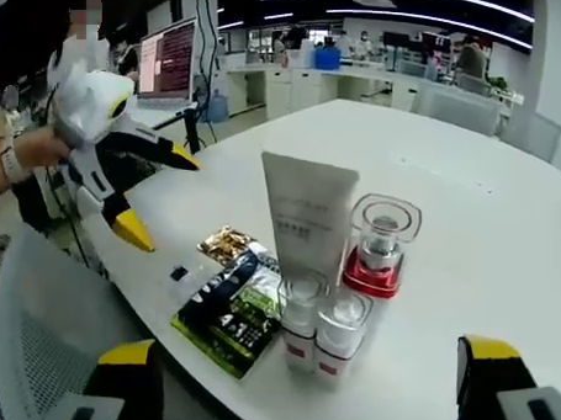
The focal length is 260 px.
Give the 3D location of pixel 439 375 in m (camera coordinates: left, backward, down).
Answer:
(-0.151, -0.179, 0.161)

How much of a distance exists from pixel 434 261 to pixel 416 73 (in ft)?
11.585

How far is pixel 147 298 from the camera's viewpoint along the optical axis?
291mm

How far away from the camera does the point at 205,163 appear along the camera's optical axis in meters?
0.611

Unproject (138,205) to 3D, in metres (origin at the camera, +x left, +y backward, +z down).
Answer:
(0.295, -0.482, -0.015)

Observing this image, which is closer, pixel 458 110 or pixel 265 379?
pixel 265 379

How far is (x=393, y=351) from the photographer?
8.35 inches

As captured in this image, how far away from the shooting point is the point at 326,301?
0.472ft

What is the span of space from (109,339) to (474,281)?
1.573 feet

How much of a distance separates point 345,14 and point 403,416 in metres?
6.104

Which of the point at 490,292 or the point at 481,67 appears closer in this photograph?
the point at 490,292

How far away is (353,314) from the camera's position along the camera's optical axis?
13.3cm

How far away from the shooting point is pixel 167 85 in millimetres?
619

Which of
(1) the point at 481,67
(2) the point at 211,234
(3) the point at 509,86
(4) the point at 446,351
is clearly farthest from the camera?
(3) the point at 509,86

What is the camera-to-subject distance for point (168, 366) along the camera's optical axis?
223mm

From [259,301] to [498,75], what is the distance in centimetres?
546.6

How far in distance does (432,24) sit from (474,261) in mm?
5482

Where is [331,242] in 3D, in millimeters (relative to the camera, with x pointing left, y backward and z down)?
(-30, -153, 19)

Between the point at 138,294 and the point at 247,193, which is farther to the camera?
the point at 247,193

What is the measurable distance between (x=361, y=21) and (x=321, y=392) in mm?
5965

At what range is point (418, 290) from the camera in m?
0.270

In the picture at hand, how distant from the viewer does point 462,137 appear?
0.740 metres

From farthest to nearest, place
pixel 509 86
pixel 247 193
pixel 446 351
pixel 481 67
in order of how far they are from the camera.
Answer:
pixel 509 86, pixel 481 67, pixel 247 193, pixel 446 351
